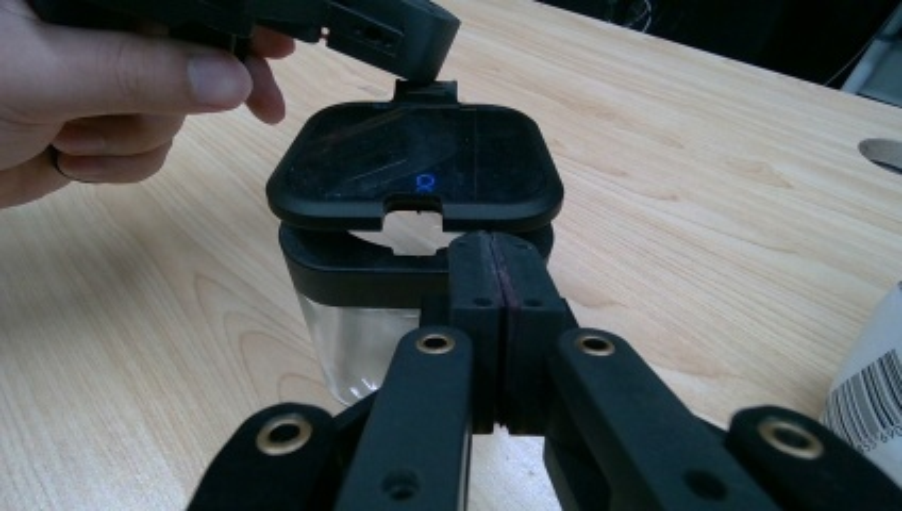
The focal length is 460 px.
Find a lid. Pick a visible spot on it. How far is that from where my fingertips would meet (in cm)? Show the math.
Where the fingertips would meet: pixel (486, 282), depth ≈ 11.2 cm
Lid: pixel (418, 154), depth ≈ 13.6 cm
Ahead = object depth - fingertip depth = 13.6 - 11.2 = 2.4 cm
Right of the fingertips ≈ -1.8 cm
Down from the fingertips ≈ -3.6 cm
Distance = sqrt(ahead^2 + right^2 + down^2) = sqrt(2.4^2 + (-1.8)^2 + (-3.6)^2) = 4.7 cm
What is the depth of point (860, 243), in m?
0.245
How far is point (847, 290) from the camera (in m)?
0.220
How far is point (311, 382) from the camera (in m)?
0.181
